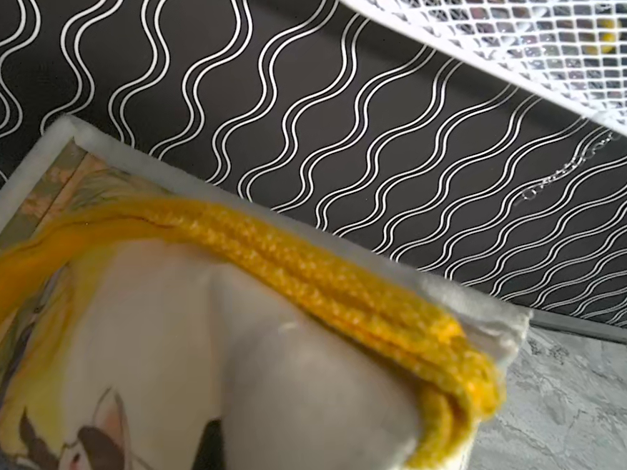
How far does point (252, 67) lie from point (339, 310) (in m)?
0.253

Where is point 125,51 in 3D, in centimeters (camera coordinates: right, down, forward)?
(-12.0, -11.0, 28.0)

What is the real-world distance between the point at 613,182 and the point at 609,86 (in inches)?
14.38

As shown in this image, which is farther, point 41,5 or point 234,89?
point 234,89

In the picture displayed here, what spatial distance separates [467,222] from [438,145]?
0.129 metres

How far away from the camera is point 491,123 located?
0.395 m

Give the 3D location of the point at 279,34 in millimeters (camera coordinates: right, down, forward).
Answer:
(-22, -120, 292)

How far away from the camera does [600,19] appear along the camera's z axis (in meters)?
0.143

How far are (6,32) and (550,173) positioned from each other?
449 millimetres

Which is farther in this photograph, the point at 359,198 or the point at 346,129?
the point at 359,198

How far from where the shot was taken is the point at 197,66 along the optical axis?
30.0 centimetres

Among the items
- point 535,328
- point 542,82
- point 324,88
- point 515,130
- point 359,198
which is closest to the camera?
point 542,82

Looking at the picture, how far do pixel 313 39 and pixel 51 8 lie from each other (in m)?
0.161

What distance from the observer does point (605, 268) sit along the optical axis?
637 mm

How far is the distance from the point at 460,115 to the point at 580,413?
1.299 ft

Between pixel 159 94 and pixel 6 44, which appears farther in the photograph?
pixel 159 94

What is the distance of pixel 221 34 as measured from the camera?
28.4 centimetres

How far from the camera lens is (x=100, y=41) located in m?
0.272

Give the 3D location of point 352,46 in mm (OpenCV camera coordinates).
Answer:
(24, -118, 311)

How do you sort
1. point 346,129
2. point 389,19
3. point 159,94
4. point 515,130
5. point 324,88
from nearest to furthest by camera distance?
1. point 389,19
2. point 159,94
3. point 324,88
4. point 346,129
5. point 515,130

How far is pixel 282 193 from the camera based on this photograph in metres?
0.422

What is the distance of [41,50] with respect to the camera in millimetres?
268

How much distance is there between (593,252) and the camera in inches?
23.51
